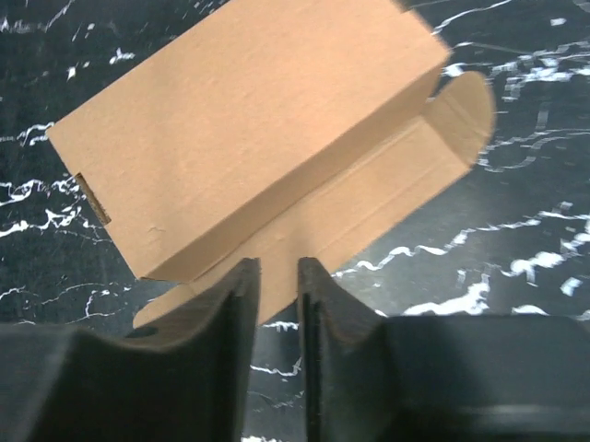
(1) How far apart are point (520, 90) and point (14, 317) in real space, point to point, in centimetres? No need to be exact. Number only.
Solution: 34
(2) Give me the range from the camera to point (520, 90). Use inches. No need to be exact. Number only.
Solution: 9
